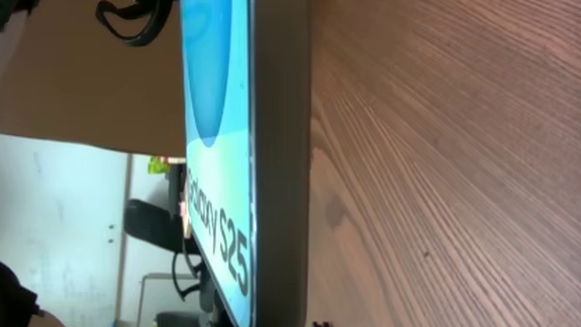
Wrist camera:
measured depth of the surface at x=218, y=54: 67 mm.
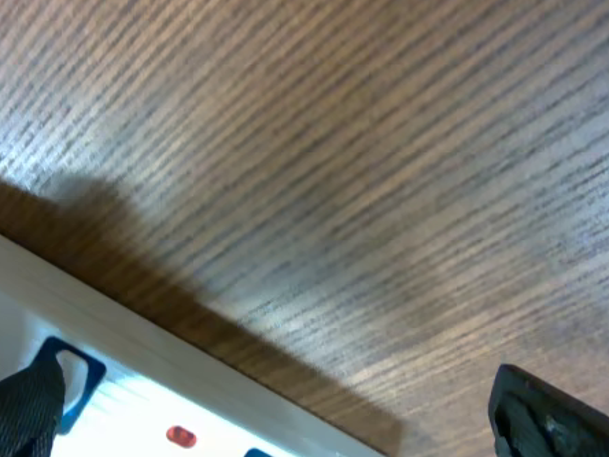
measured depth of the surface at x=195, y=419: 110 mm.
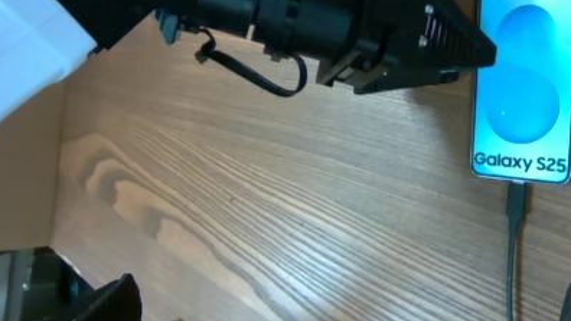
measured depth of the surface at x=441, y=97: 348 mm.
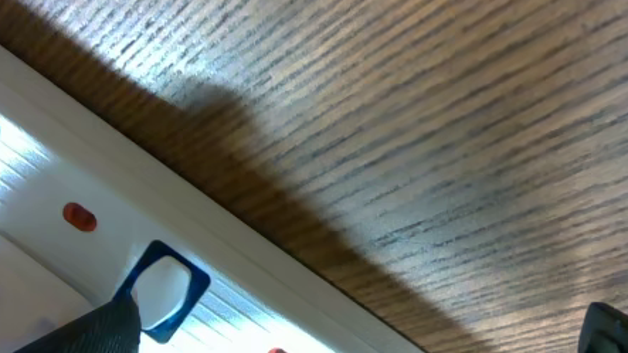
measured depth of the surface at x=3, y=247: 124 mm.
